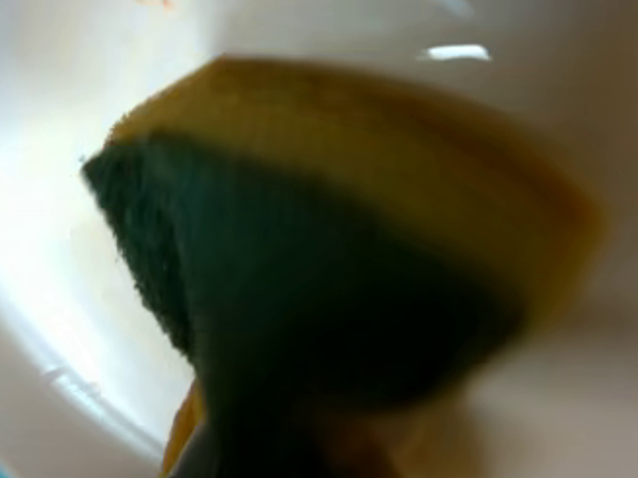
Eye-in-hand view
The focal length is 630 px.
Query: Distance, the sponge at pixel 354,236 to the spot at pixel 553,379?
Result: 0.038 m
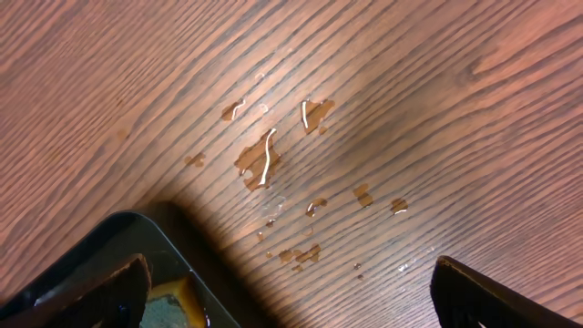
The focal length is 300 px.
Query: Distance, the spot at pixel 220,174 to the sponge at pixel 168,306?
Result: 0.102 m
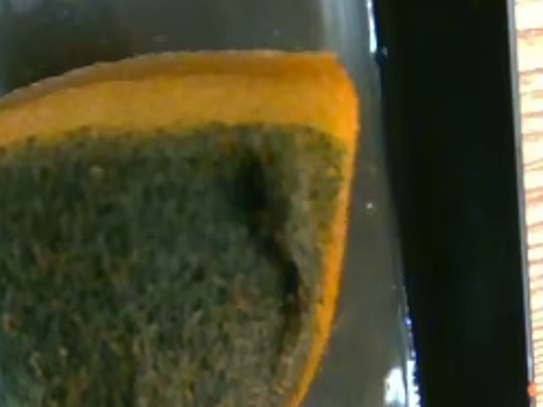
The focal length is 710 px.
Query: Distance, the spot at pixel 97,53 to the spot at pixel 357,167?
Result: 0.065 m
